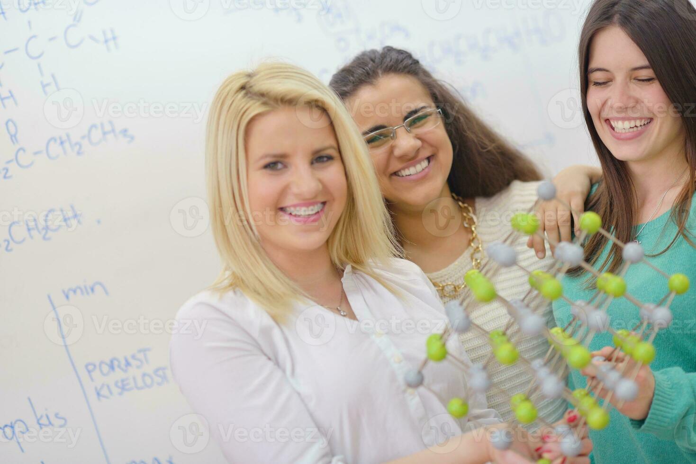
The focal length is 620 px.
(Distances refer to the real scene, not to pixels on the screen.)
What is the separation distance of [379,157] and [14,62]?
91 centimetres

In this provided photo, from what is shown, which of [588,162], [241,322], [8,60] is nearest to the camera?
[241,322]

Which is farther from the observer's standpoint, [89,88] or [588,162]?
[588,162]

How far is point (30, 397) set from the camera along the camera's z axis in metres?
1.52

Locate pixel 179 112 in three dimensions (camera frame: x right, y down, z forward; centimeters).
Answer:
(-44, -31, 161)

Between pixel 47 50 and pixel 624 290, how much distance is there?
1.40 meters

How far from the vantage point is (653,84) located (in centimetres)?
116

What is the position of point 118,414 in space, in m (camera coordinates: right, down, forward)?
(-0.57, 0.46, 1.56)

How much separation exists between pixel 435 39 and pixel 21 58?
43.1 inches

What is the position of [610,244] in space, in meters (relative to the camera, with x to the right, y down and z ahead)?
(0.53, 0.03, 1.27)

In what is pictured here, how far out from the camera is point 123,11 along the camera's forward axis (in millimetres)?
1562

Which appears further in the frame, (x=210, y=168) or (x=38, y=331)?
(x=38, y=331)

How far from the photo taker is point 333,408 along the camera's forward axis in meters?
1.01

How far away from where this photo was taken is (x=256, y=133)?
41.4 inches

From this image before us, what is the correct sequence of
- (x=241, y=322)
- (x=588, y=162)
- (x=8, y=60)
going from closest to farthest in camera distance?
(x=241, y=322) → (x=8, y=60) → (x=588, y=162)

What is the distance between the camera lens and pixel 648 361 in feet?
2.69

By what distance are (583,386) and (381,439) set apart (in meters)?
0.50

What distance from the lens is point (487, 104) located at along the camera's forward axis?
6.12ft

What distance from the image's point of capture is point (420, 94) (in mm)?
1552

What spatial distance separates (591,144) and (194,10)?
4.07 ft

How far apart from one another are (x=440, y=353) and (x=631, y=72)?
70 centimetres

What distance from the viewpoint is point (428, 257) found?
1.55 m

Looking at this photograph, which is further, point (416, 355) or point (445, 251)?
point (445, 251)
